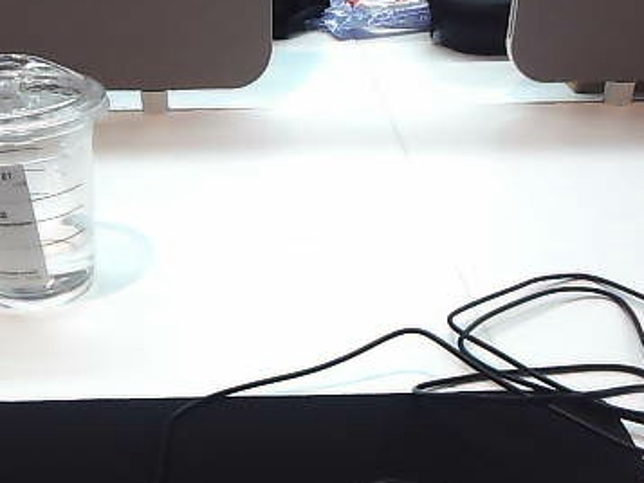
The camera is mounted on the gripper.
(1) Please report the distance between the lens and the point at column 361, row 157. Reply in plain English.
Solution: It's roughly 634 mm from the lens.
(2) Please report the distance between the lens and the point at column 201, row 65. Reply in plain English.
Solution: It's roughly 706 mm from the lens.
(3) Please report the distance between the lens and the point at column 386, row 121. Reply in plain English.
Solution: It's roughly 709 mm from the lens.
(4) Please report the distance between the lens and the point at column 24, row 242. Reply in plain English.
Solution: It's roughly 403 mm from the lens.
